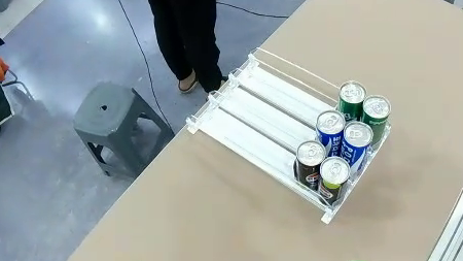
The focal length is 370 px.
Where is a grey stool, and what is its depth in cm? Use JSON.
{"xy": [106, 119], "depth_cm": 149.0}
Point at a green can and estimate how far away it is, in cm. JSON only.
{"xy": [376, 105], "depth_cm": 64.1}
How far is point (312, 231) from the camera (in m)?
0.696
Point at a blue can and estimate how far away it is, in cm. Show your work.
Location: (330, 124)
Edges: (317, 133), (343, 133)
Span in the image = 343 - 317 = 26 px
Actual span ≈ 4.5 cm
Depth = focal length × actual span / span in the image = 370 × 4.5 / 26 = 64.0 cm
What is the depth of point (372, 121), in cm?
64.1
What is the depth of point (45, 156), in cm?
196.8
